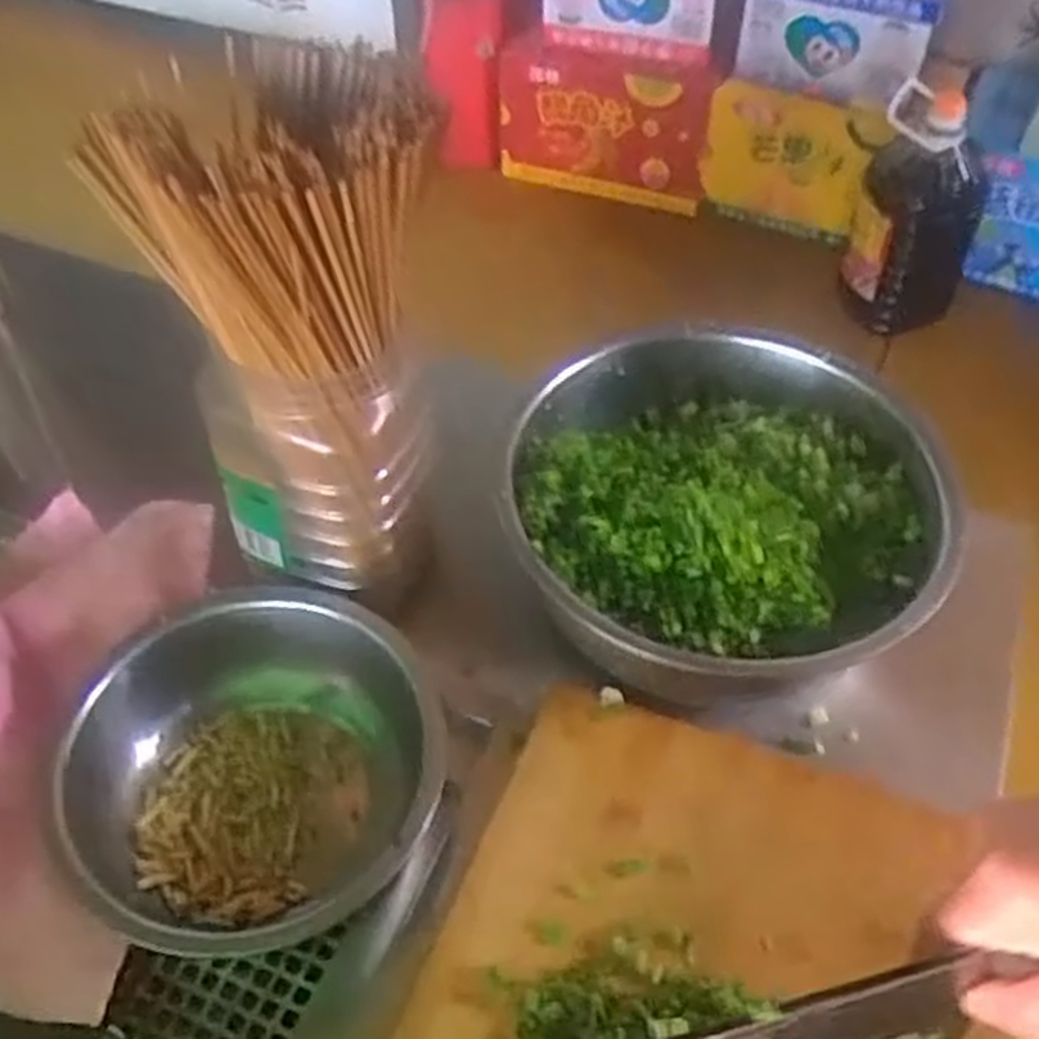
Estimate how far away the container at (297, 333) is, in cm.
50.2
